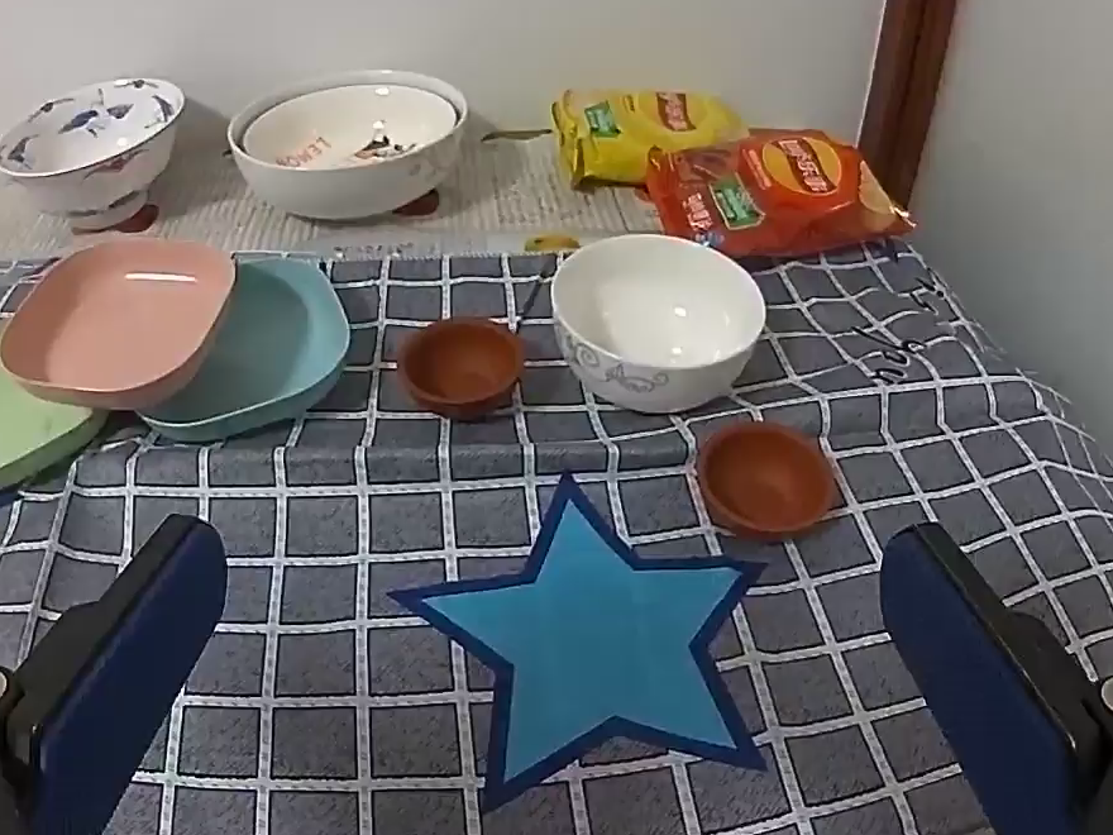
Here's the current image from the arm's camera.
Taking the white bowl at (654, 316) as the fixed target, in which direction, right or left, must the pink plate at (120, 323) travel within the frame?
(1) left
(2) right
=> (2) right
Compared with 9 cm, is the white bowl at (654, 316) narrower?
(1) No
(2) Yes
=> (1) No
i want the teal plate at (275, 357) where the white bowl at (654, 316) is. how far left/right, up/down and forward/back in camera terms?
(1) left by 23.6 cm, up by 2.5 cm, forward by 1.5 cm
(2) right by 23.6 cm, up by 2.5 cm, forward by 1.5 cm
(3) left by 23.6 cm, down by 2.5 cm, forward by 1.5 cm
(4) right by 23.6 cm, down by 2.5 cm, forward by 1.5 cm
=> (2) right by 23.6 cm, up by 2.5 cm, forward by 1.5 cm
